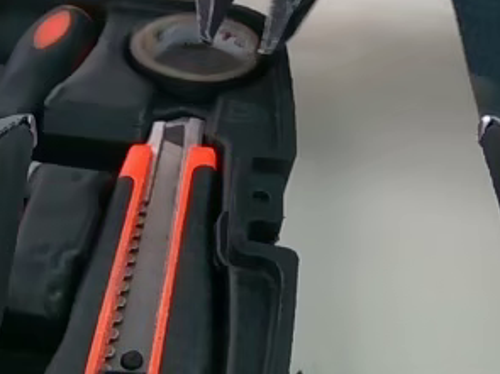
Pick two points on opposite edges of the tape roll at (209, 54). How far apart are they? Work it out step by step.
True size ~ 4.9 cm
Endpoints: (129, 45), (258, 61)
Size in the image = sqrt((258 - 129)**2 + (61 - 45)**2) = 130 px
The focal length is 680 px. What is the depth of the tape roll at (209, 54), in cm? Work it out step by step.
Distance = focal length * true size / size in the image = 680 * 4.9 / 130 = 25.6 cm
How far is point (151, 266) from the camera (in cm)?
17.3
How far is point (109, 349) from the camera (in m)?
0.15
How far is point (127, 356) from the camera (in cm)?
15.1
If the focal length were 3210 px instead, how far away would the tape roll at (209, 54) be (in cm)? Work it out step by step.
Distance = focal length * true size / size in the image = 3210 * 4.9 / 130 = 121.0 cm
